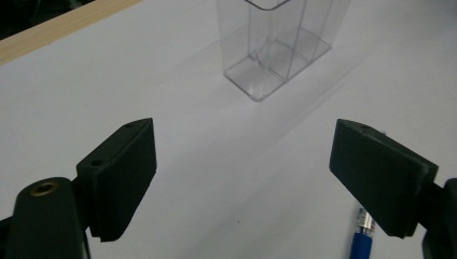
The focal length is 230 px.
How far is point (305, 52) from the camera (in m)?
0.238
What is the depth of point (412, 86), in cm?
24.1
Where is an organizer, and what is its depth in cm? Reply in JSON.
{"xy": [278, 33], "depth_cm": 18.6}
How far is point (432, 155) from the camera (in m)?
0.200
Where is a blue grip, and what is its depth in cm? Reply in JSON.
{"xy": [362, 246], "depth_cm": 16.5}
